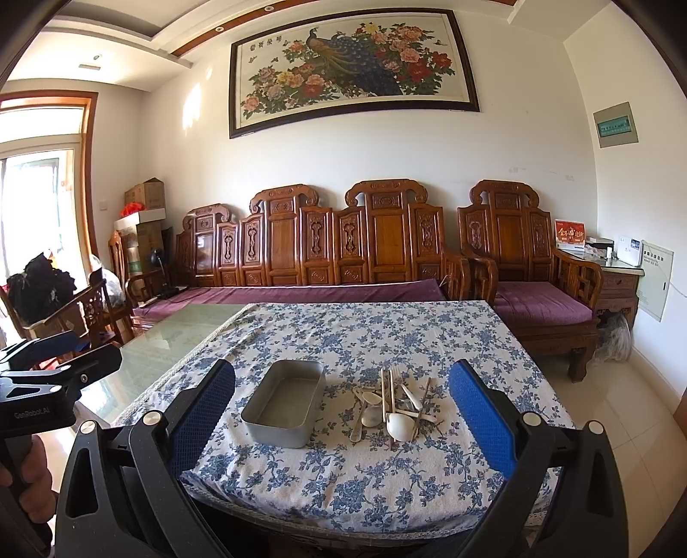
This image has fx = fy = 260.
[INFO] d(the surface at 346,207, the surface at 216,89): 158 cm
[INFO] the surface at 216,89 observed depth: 156 cm
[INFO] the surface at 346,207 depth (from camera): 169 cm
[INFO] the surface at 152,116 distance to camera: 171 cm
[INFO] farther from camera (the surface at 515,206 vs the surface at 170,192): The surface at 170,192
